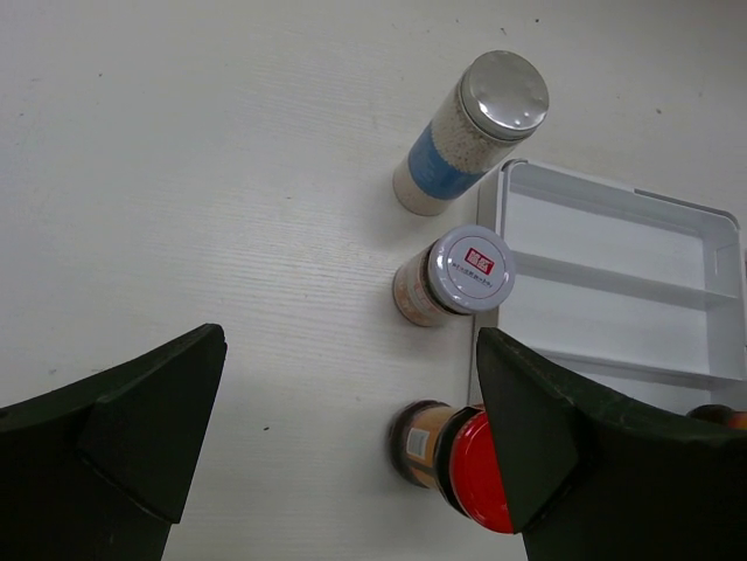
Question: Hey, how wide's the taller silver-capped jar near <496, 105> (centimeters)?
Answer: about 5.3 centimetres

Question: Between the short labelled-lid jar near <462, 275> and the taller silver-capped jar near <496, 105>, how far is it (centimeters)?
Answer: about 10.9 centimetres

Question: the short labelled-lid jar near <462, 275> how wide
Answer in centimeters.
Answer: about 5.6 centimetres

Question: depth check: the white stepped tray vs the short labelled-lid jar near <462, 275>, which is farther
Answer: the white stepped tray

